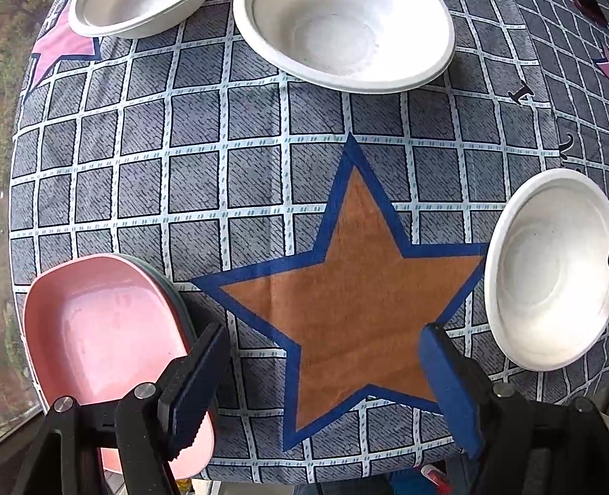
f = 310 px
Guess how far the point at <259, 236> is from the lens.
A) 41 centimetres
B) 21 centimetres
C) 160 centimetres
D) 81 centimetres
B) 21 centimetres
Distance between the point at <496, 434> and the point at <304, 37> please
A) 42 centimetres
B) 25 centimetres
B) 25 centimetres
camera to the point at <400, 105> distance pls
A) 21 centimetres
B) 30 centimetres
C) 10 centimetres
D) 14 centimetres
A) 21 centimetres
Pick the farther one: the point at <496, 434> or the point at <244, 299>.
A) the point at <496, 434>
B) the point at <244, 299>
B) the point at <244, 299>
